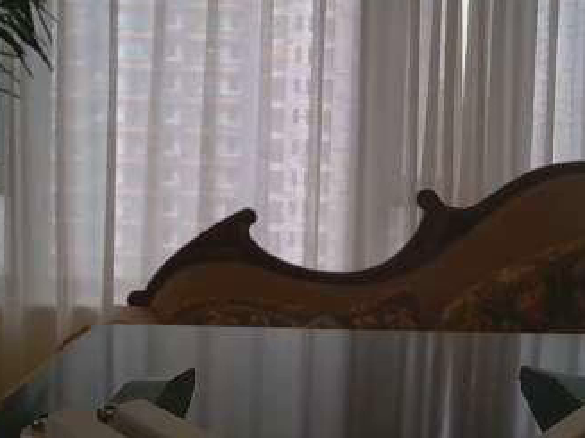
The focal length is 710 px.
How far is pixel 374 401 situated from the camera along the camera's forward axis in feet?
1.910

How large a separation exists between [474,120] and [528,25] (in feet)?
1.427

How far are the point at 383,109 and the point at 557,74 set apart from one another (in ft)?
2.346

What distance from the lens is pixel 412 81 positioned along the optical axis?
270.3cm

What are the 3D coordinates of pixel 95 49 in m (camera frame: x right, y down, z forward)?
(-0.725, -0.630, 2.642)

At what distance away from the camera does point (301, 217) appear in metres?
2.709

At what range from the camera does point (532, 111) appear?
108.38 inches

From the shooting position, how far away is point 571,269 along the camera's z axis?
1.897 m

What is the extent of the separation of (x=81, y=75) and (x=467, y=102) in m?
1.464

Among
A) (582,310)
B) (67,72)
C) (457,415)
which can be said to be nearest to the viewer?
(457,415)

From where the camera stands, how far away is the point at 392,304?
1.960 m

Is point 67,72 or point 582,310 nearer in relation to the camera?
point 582,310

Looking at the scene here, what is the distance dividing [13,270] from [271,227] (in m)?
0.979

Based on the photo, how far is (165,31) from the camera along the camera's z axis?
2.646 metres

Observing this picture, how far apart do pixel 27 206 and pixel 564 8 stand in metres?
2.204

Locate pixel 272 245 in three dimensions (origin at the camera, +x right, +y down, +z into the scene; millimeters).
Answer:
(-73, 100, 2686)

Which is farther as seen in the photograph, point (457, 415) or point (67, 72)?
point (67, 72)

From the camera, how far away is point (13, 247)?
2.690 metres

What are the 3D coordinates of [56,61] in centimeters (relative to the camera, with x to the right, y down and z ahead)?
(-86.6, -58.0, 263.1)

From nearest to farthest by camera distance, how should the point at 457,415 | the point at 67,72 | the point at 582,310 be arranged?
the point at 457,415, the point at 582,310, the point at 67,72

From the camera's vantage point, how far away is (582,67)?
9.021ft

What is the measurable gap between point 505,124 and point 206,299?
1461 mm
